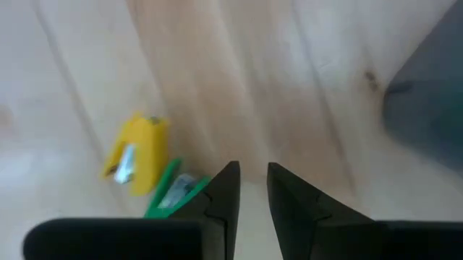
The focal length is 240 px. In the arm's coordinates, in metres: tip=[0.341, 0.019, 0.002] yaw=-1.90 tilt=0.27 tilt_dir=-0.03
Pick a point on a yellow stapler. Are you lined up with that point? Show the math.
Yellow stapler: pixel (136, 156)
Going straight down, the gripper lands at: (254, 163)
Offset right in the picture ≈ -0.054 m
Offset up in the picture ≈ 0.007 m
Picture right, in the arm's axes = (cos(yaw), sin(yaw)) = (cos(-1.90), sin(-1.90)) = (-0.323, -0.946)
Picture up, in the arm's axes = (-sin(yaw), cos(yaw)) = (0.946, -0.323)
Move = offset right * picture right + offset up * picture up = -0.054 * (-0.323, -0.946) + 0.007 * (0.946, -0.323) = (0.024, 0.049) m
New position = tip + move = (0.341, 0.019) + (0.024, 0.049) = (0.365, 0.068) m
Length of the move = sqrt(0.024^2 + 0.049^2) = 0.055 m
Lined up (within 0.02 m)? 0.055 >= 0.02, so no
